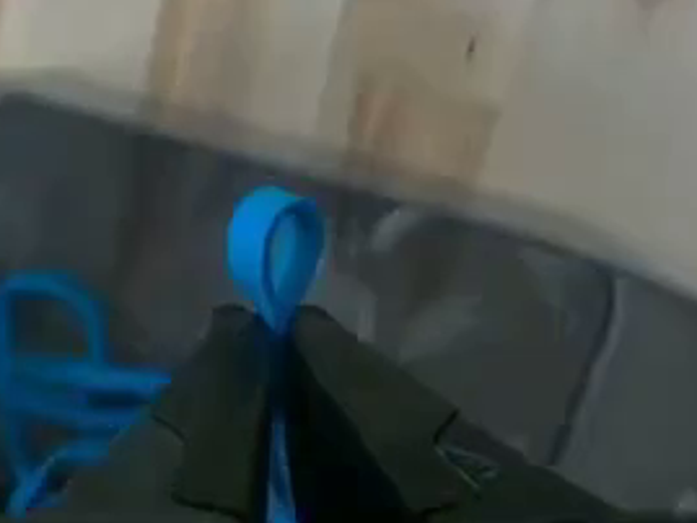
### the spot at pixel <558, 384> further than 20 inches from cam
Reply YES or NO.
NO.

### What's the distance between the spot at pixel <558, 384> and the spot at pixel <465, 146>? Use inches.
2.7 inches.

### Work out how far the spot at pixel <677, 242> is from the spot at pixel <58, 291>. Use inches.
6.6 inches.

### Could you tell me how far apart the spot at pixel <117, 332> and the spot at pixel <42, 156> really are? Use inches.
2.2 inches.

